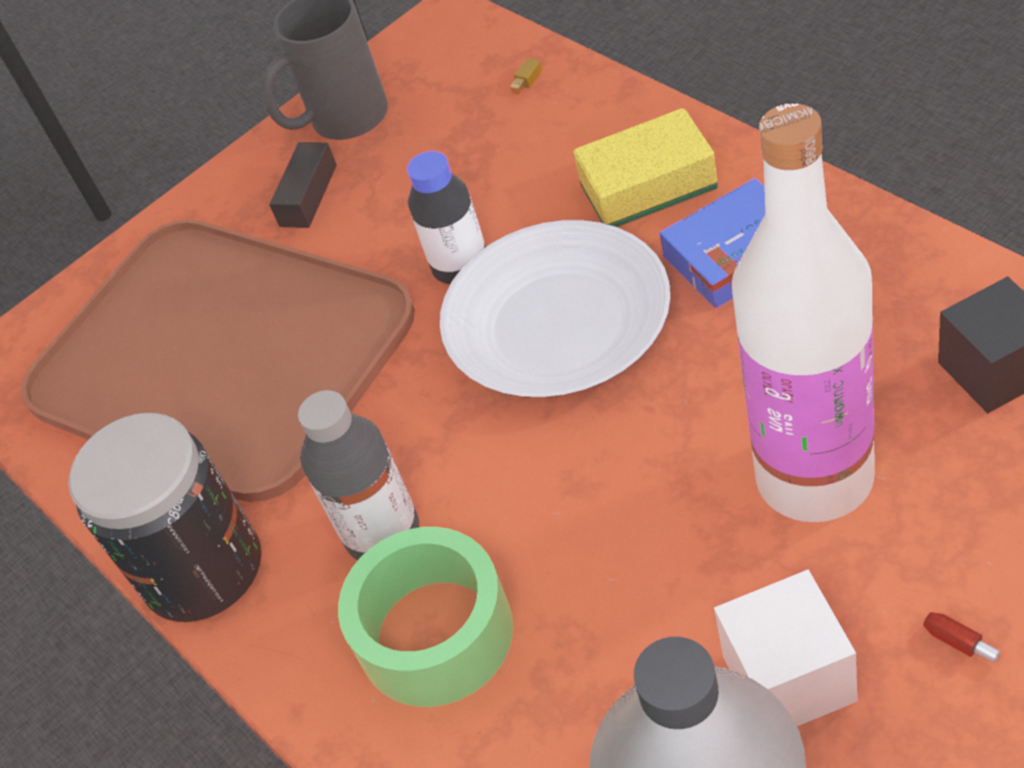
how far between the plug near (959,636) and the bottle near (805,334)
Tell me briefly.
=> ~20.8 cm
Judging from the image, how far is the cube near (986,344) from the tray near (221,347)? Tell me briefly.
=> Roughly 56.2 cm.
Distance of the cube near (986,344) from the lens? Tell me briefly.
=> Roughly 91.6 cm.
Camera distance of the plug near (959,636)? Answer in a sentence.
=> I'd say 83.8 cm.
